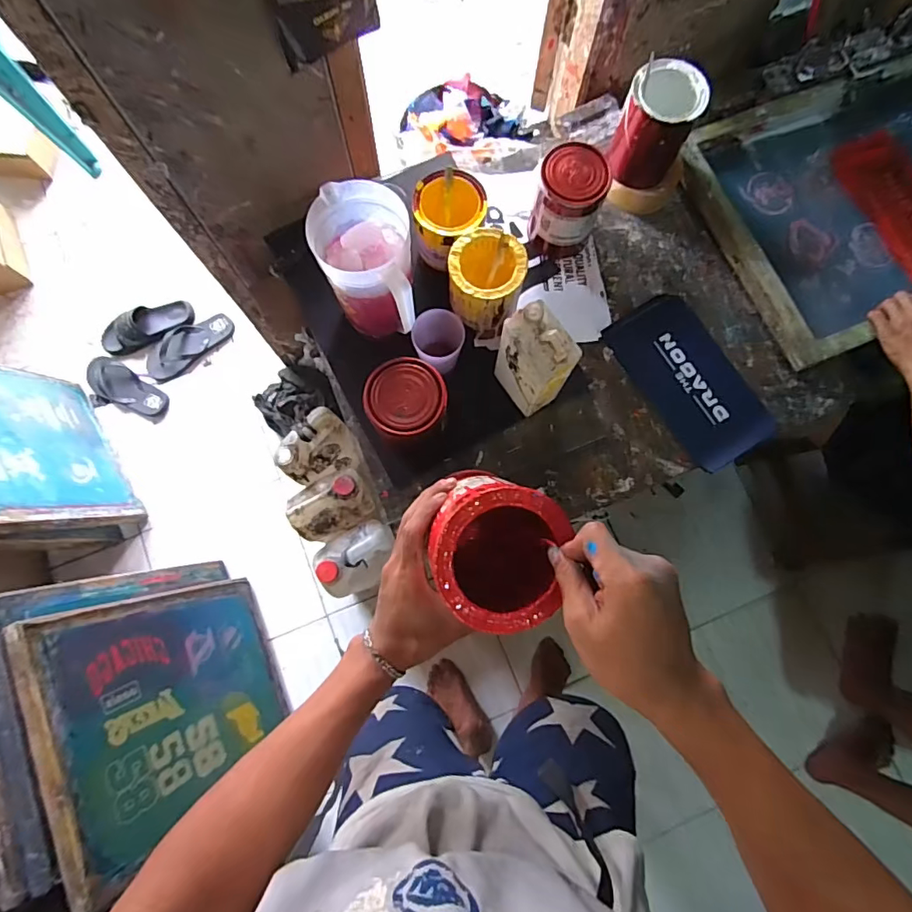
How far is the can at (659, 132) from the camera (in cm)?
81.0
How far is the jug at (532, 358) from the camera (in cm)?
72.2
